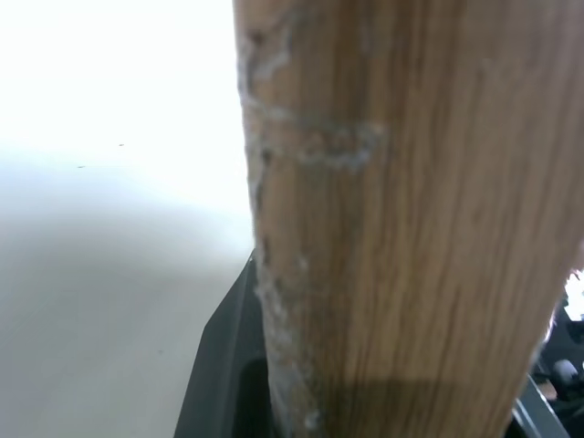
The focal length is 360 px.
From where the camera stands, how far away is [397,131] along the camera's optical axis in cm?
4.2

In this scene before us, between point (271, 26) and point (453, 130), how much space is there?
2.4 centimetres

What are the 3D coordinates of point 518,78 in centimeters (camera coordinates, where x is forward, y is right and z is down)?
(4.0, 2.5, -1.6)

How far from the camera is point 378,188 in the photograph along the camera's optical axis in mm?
44

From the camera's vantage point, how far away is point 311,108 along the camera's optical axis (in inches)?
1.65

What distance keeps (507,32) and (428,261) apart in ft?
0.090

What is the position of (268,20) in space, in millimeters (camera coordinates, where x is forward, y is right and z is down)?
(40, -2, -22)

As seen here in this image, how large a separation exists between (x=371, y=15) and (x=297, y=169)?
1.9 centimetres

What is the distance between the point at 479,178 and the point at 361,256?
1.7cm

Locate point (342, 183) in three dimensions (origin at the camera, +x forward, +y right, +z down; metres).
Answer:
(0.044, 0.006, -0.004)

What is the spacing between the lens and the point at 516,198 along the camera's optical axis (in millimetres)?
44

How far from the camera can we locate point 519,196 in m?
0.044

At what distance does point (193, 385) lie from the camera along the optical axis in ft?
0.198

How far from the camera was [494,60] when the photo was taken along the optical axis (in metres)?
0.039

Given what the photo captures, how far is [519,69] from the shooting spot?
0.039 meters

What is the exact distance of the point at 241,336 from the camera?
0.063 m
